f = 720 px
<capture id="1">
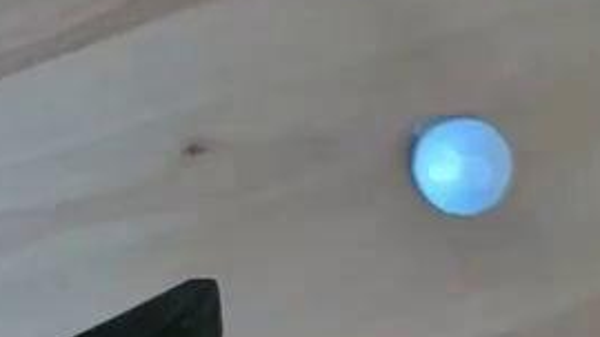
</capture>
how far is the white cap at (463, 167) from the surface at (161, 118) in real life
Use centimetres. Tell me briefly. Looks like 7.5 centimetres.
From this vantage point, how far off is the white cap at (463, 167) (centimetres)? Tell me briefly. Approximately 12.1 centimetres.
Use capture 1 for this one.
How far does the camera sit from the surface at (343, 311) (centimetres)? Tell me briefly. Depth: 16.6 centimetres.
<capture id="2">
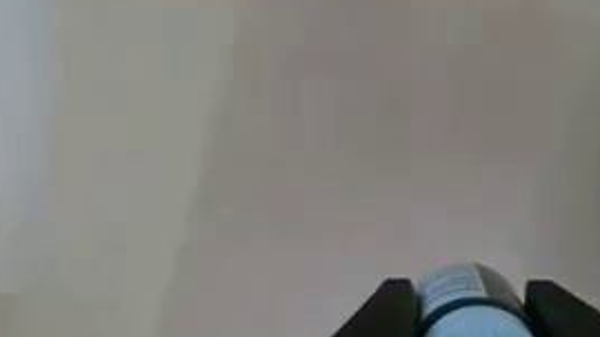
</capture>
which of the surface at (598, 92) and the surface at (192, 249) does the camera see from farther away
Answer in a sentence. The surface at (192, 249) is further away.
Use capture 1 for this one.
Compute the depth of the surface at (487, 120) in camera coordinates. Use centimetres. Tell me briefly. Approximately 16.1 centimetres.
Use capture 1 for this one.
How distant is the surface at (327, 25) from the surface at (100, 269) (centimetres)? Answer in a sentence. It's about 7.5 centimetres.
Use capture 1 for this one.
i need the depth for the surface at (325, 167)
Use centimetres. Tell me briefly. Depth: 16.4 centimetres.
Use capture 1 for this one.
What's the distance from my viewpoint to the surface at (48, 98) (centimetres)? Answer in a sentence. That's 16.9 centimetres.
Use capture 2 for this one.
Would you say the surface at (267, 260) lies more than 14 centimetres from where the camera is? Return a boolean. true
